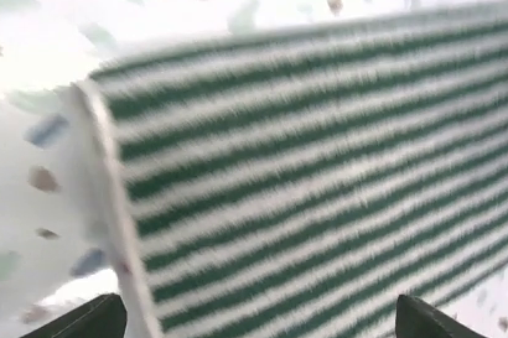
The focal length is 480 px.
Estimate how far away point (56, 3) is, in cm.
18.7
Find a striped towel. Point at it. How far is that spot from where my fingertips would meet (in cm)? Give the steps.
Where the fingertips would meet: at (257, 304), depth ≈ 14.8 cm
Striped towel: at (305, 176), depth ≈ 24.1 cm
Ahead = object depth − fingertip depth = 24.1 − 14.8 = 9.3 cm
Right of the fingertips ≈ 1.9 cm
Down from the fingertips ≈ -4.8 cm
Total distance = √(ahead² + right² + down²) = √(9.3² + 1.9² + (-4.8)²) = 10.6 cm
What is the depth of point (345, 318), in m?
0.27
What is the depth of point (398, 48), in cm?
26.9
